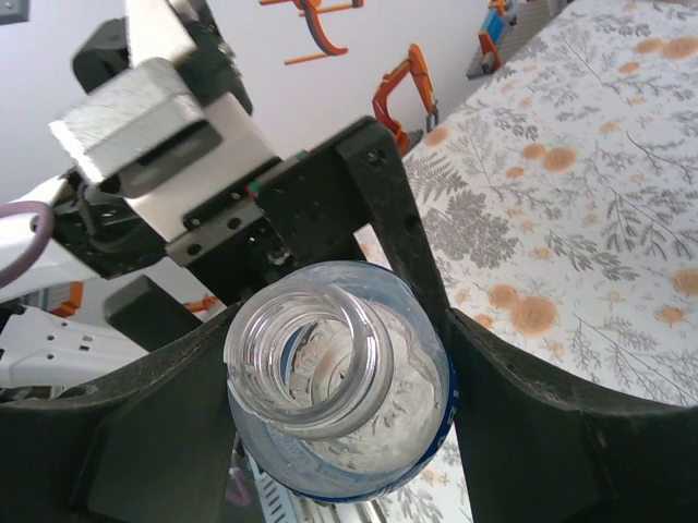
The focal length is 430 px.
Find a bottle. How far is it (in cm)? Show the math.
Position in the image: (343, 387)
Edge pixels: (285, 278), (391, 489)
Span in pixels = sqrt((391 - 285)**2 + (489 - 278)**2) = 236 px
Actual span ~ 6.2 cm
Distance = focal length * actual span / span in pixels = 430 * 6.2 / 236 = 11.3 cm
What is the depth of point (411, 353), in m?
0.115
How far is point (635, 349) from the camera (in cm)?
38.9
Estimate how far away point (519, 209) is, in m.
0.541
